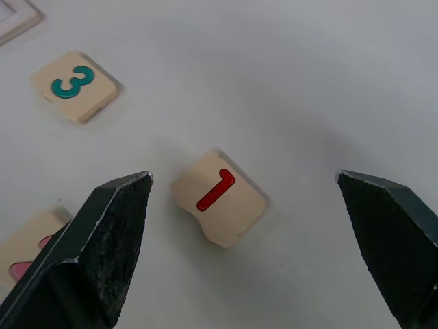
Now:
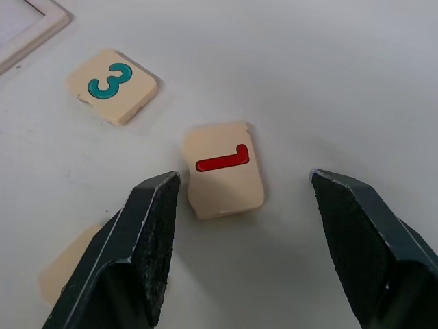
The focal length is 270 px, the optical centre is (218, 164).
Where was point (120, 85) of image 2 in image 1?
[82, 87]
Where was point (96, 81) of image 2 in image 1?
[60, 81]
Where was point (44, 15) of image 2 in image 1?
[16, 12]
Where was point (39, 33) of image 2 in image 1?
[8, 30]
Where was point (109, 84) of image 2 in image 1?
[71, 85]
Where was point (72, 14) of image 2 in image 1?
[43, 13]
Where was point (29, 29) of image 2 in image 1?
out of view
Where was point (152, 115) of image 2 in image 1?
[111, 116]
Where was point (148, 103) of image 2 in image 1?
[108, 104]
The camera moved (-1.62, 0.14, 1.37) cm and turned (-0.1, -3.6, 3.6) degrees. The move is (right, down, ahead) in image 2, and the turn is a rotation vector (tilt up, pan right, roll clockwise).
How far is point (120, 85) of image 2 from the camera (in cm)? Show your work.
Same point in image 1: (82, 87)
Lens distortion: small
Corrected for the turn = (82, 87) rotated by (0.1, 3.6, -3.6) degrees = (98, 97)
Shift in x = 98 - 120 = -22 px
Pixels from centre = 98 - 218 = -120 px
Depth = (focal length × move right - pixels from centre × move ahead) / shift = (270 × (-1.62) - (-120) × 1.37) / (-22) = (-437.4 - (-164.4)) / (-22) = -273 / (-22) = 12.4 cm
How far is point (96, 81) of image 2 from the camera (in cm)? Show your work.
Same point in image 1: (60, 81)
Lens distortion: small
Corrected for the turn = (60, 81) rotated by (0.1, 3.6, -3.6) degrees = (77, 93)
Shift in x = 77 - 96 = -19 px
Pixels from centre = 77 - 218 = -141 px
Depth = (focal length × move right - pixels from centre × move ahead) / shift = (270 × (-1.62) - (-141) × 1.37) / (-19) = (-437.4 - (-193.17)) / (-19) = -244.23 / (-19) = 12.9 cm
